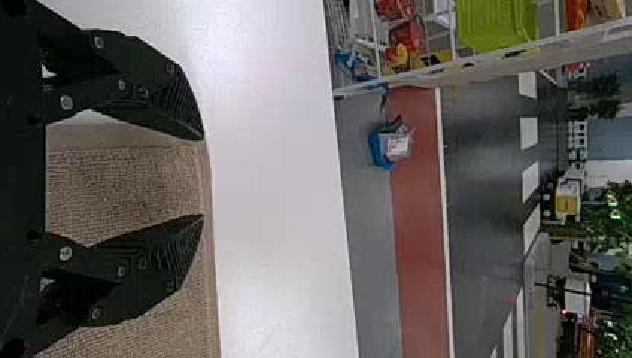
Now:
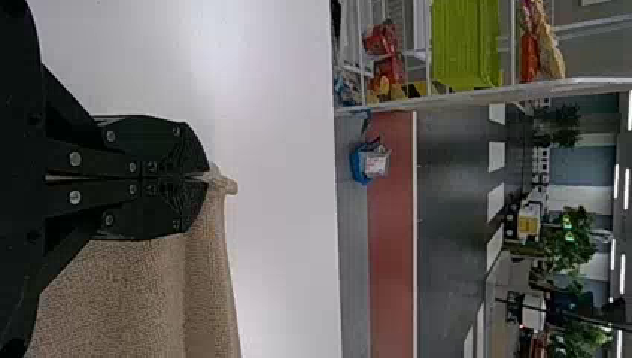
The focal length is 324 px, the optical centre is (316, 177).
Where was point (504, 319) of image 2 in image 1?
[545, 305]
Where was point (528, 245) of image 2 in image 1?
[568, 225]
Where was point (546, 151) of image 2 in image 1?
[583, 125]
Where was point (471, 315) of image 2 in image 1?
[509, 298]
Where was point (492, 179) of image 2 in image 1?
[526, 157]
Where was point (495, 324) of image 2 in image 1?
[535, 309]
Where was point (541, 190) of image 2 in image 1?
[580, 166]
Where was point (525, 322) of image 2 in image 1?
[568, 307]
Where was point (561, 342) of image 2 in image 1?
[609, 326]
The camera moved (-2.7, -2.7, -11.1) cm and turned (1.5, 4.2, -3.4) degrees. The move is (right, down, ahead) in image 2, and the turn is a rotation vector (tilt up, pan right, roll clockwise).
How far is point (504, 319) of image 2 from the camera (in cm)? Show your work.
Same point in image 1: (545, 305)
Lens distortion: small
With the camera's turn undone = (545, 305) rotated by (-1.5, -4.2, 3.4) degrees = (506, 321)
Parallax in x = 506 − 504 = 2 px, too small to triangulate
Depth ≈ 712.1 cm
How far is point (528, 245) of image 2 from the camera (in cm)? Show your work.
Same point in image 1: (568, 225)
Lens distortion: small
With the camera's turn undone = (568, 225) rotated by (-1.5, -4.2, 3.4) degrees = (530, 245)
Parallax in x = 530 − 528 = 2 px, too small to triangulate
Depth ≈ 752.1 cm
